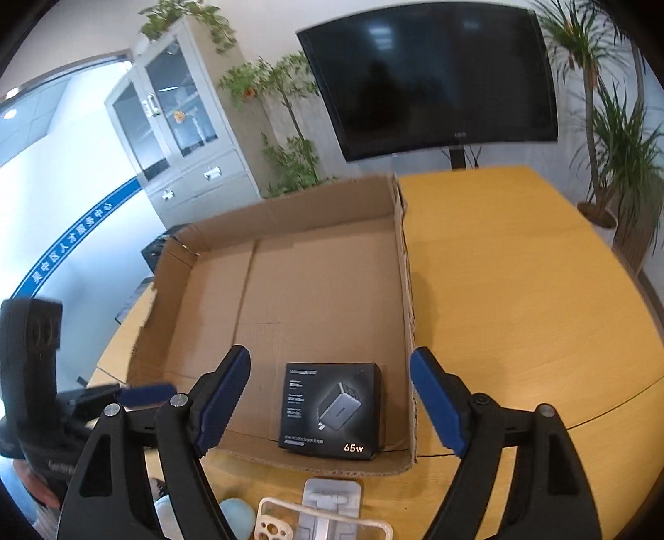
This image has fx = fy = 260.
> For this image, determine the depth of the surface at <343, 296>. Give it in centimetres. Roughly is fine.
33cm from the camera.
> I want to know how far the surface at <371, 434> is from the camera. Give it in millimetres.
203mm.
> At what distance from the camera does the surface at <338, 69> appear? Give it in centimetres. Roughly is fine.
Somewhere near 76cm.
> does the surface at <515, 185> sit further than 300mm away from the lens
Yep.
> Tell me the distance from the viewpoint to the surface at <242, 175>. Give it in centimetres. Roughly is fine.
The camera is 107cm from the surface at <242, 175>.
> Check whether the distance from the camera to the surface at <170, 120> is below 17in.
Nope.
